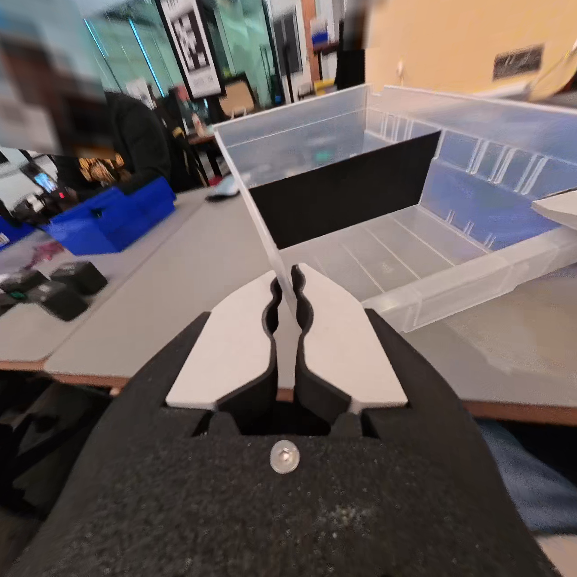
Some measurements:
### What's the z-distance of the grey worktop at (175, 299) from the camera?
Roughly 41.1 centimetres.

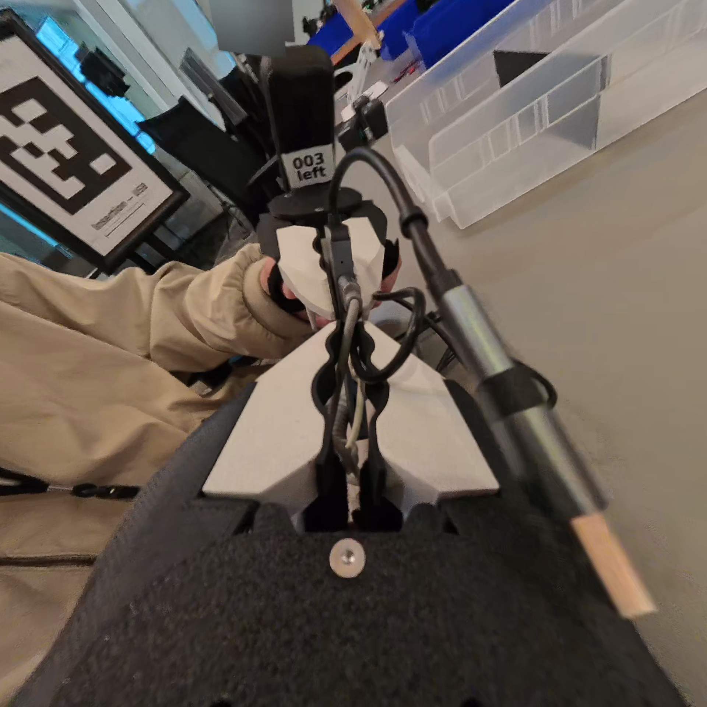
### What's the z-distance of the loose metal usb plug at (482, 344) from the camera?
Roughly 5.9 centimetres.

